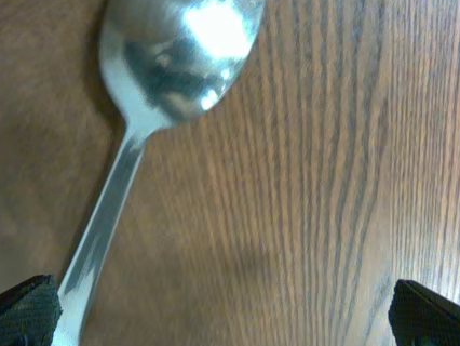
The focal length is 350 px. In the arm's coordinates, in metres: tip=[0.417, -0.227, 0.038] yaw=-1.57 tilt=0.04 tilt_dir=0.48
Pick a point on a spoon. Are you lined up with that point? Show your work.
Spoon: at (183, 16)
Spot straight below the gripper: (223, 211)
Error right in the image ≈ -0.013 m
Error up in the image ≈ 0.069 m
Image right, in the arm's axes = (cos(yaw), sin(yaw)) = (cos(-1.57), sin(-1.57)) = (0.001, -1.000)
Image up, in the arm's axes = (-sin(yaw), cos(yaw)) = (1.000, 0.001)
Move = error right · image right + error up · image up = -0.013 · (0.001, -1.000) + 0.069 · (1.000, 0.001) = (0.069, 0.013) m
New position = tip + move = (0.417, -0.227) + (0.069, 0.013) = (0.486, -0.214) m
Distance to move = √(0.069² + 0.013²) = 0.070 m
Lined up (within 0.02 m)? 0.070 ≥ 0.02, so no
